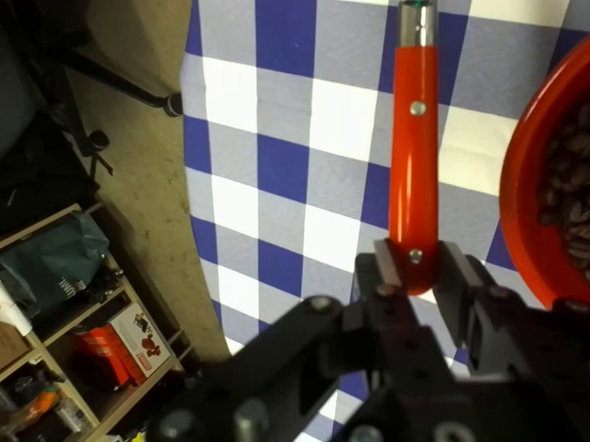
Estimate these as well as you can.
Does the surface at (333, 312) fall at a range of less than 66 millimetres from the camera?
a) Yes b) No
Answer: b) No
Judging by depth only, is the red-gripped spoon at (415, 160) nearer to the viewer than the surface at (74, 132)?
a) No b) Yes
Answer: b) Yes
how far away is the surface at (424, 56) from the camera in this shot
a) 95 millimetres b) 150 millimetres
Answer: b) 150 millimetres
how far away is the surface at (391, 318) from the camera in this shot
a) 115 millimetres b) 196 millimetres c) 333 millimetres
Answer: a) 115 millimetres
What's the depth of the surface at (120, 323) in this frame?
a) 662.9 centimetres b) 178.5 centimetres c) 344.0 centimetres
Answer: b) 178.5 centimetres
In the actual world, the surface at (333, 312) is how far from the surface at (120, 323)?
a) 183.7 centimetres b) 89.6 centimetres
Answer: a) 183.7 centimetres
